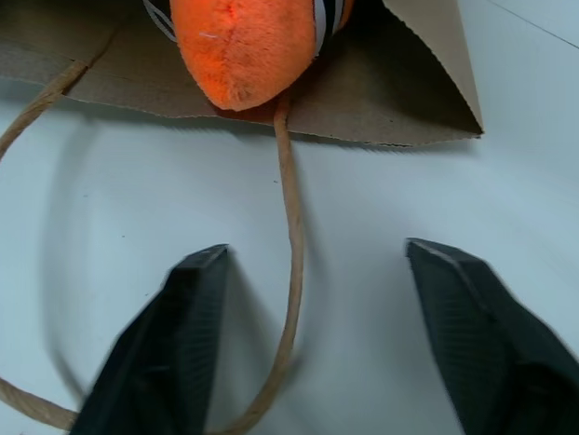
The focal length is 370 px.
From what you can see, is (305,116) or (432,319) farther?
(305,116)

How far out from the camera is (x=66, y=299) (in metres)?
0.099

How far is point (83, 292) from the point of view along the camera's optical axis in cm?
10.0

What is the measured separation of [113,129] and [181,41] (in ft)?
0.144

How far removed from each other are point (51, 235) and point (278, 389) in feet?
0.263

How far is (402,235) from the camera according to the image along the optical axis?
0.110 meters

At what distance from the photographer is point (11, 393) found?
83mm

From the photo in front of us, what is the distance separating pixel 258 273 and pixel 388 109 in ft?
0.240

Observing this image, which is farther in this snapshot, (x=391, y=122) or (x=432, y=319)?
(x=391, y=122)

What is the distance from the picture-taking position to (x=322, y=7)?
0.338ft

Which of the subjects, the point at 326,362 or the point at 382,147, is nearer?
the point at 326,362

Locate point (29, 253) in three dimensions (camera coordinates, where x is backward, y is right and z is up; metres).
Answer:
(-0.105, -0.076, -0.011)

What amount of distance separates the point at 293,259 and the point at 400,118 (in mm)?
63

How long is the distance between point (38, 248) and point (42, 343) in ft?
0.095

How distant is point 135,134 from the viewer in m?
0.126

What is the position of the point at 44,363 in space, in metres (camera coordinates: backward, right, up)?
(-0.089, -0.061, -0.036)

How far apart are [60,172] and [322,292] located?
93 mm

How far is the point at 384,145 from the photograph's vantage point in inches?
4.93

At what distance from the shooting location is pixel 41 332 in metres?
0.094

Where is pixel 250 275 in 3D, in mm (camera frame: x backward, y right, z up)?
(-103, -11, -16)

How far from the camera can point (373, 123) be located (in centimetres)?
12.5
